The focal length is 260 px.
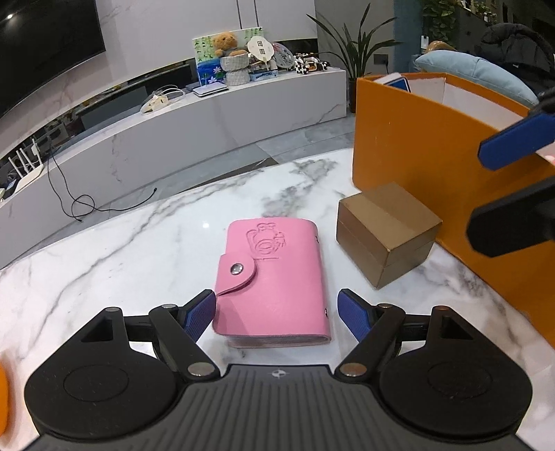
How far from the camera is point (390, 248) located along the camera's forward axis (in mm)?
146

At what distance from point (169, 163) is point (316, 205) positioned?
1.020 metres

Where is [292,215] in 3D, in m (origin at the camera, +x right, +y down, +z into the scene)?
(0.012, -0.016, 0.240)

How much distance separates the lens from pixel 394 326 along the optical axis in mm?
80

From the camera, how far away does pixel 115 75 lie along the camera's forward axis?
869mm

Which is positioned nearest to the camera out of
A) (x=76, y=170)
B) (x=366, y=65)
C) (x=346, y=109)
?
(x=76, y=170)

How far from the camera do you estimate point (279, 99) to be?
3.735ft

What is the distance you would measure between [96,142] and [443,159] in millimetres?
1169

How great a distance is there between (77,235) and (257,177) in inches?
9.81

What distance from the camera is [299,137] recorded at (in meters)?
1.216

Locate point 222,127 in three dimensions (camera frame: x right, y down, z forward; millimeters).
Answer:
(-258, -481, 1095)

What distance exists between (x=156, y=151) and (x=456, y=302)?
1.155m

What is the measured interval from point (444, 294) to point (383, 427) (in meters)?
0.161

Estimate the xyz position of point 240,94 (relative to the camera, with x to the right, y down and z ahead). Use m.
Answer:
(-0.176, -0.623, 1.036)

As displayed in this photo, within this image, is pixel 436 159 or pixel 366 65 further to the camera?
pixel 366 65

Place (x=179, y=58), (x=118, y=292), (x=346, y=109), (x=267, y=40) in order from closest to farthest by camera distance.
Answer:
1. (x=118, y=292)
2. (x=179, y=58)
3. (x=267, y=40)
4. (x=346, y=109)

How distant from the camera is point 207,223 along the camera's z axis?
9.65 inches

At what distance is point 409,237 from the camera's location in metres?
0.152

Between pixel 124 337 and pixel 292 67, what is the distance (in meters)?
1.490

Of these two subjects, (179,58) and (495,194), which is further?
(179,58)

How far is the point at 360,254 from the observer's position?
17.6cm

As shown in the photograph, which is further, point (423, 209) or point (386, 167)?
point (386, 167)

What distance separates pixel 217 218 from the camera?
249mm
